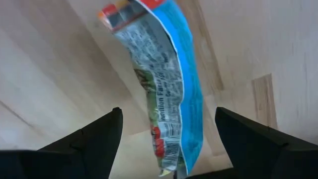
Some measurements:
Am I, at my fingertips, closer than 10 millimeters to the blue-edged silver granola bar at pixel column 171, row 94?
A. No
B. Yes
A.
